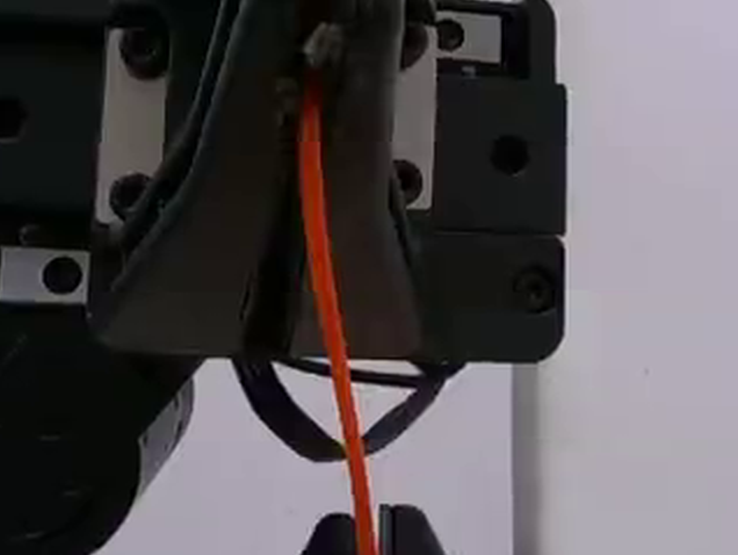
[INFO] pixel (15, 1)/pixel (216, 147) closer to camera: pixel (216, 147)
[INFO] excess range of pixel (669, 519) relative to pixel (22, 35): 625 mm
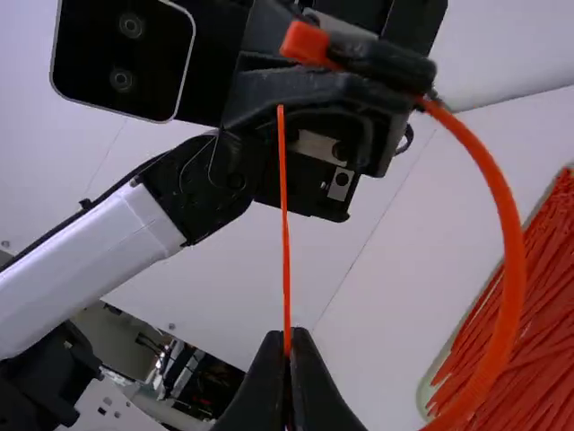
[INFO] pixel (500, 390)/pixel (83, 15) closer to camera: pixel (83, 15)
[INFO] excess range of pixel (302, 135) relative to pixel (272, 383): 66 mm
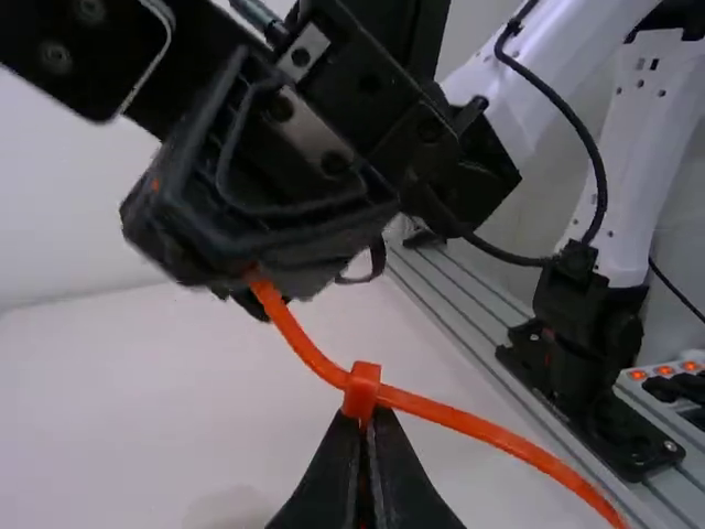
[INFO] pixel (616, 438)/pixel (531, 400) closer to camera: pixel (616, 438)
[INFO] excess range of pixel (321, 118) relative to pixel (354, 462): 57 mm
